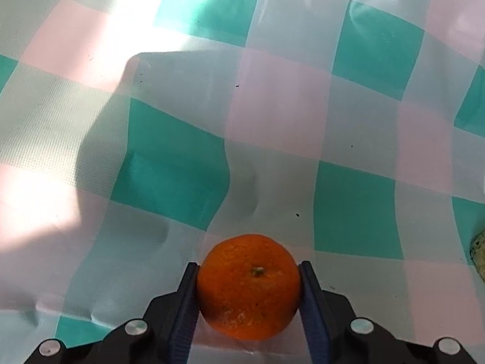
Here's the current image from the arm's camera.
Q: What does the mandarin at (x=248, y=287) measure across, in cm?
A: Just about 3.7 centimetres.
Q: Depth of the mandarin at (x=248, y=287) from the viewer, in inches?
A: Roughly 3.8 inches.
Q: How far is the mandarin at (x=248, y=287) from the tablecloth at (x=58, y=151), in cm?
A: Close to 7.9 centimetres.
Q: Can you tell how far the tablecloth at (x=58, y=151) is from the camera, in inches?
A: It's about 3.3 inches away.
